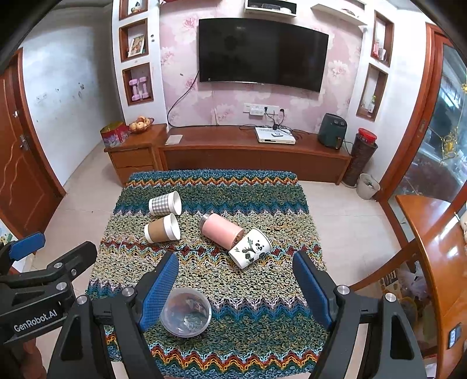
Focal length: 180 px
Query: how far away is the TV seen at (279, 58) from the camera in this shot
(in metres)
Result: The camera is 1.084 metres from the TV seen at (279, 58).
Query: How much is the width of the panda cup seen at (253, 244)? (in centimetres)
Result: Roughly 5.9 centimetres.
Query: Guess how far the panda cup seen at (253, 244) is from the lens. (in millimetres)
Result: About 396 millimetres from the camera.
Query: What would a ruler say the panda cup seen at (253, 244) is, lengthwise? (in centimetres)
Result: Roughly 9.2 centimetres at its longest.
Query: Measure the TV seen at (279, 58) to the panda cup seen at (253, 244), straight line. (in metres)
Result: Looks like 1.509 metres.
